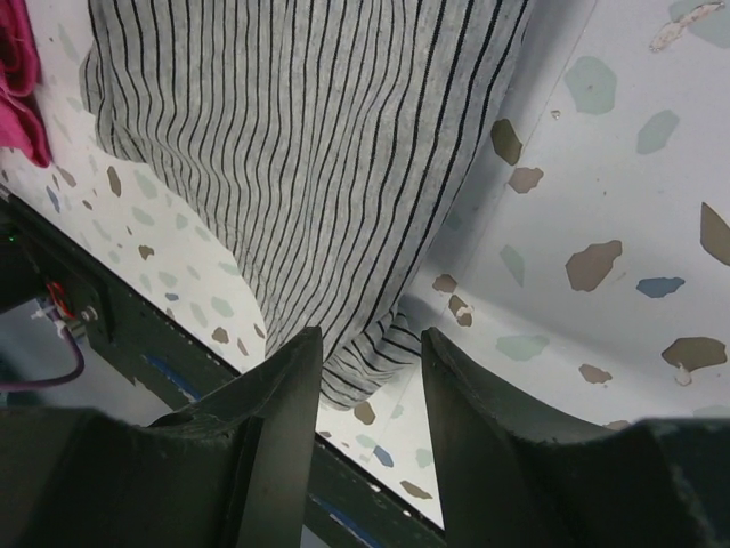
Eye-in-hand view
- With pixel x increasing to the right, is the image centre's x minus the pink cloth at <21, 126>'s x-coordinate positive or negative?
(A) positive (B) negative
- A
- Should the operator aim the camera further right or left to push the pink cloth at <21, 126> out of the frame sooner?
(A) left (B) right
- B
